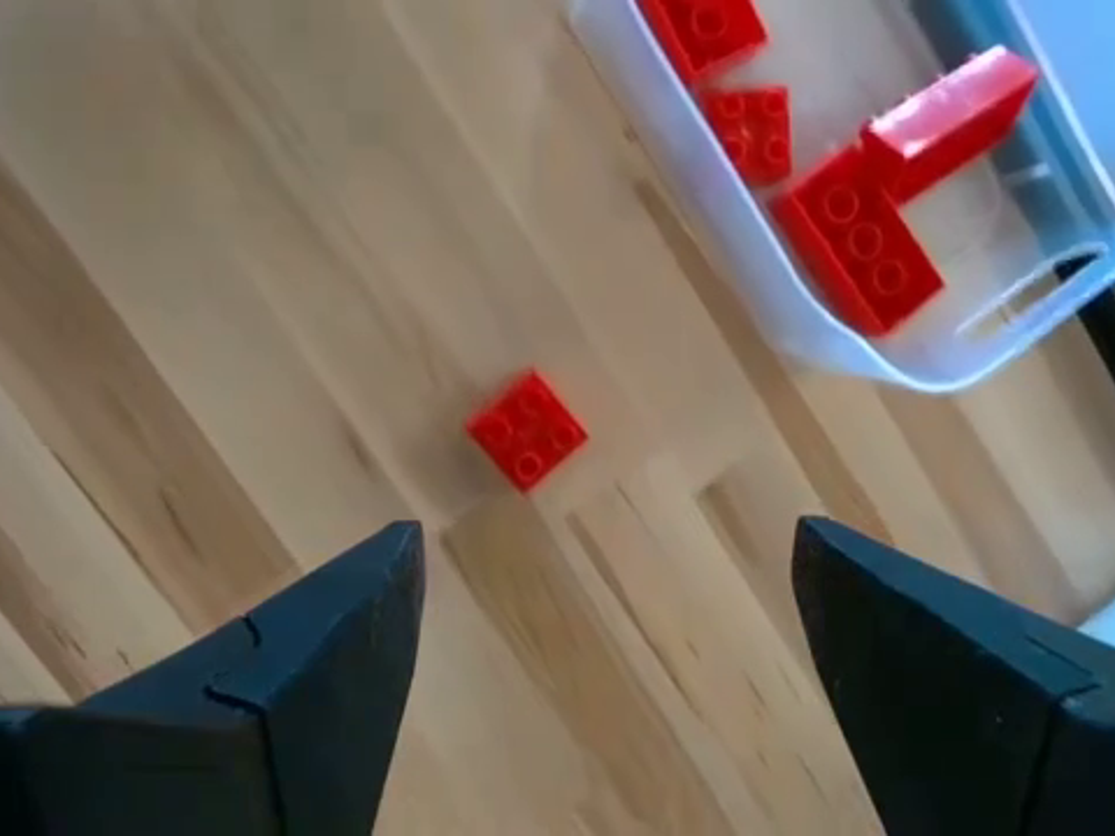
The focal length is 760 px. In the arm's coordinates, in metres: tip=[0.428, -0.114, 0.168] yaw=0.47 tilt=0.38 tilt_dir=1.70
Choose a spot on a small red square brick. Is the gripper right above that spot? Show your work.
Small red square brick: pixel (530, 435)
Where the gripper would land: (518, 473)
Error right in the image ≈ 0.005 m
Error up in the image ≈ 0.013 m
Image right, in the arm's axes = (cos(yaw), sin(yaw)) = (cos(0.47), sin(0.47)) = (0.892, 0.453)
Image up, in the arm's axes = (-sin(yaw), cos(yaw)) = (-0.453, 0.892)
Move = error right * image right + error up * image up = 0.005 * (0.892, 0.453) + 0.013 * (-0.453, 0.892) = (-0.001, 0.014) m
New position = tip + move = (0.428, -0.114) + (-0.001, 0.014) = (0.427, -0.100) m
Length of the move = sqrt((-0.001)^2 + 0.014^2) = 0.014 m
Lined up (within 0.02 m)? 0.014 < 0.02, so yes
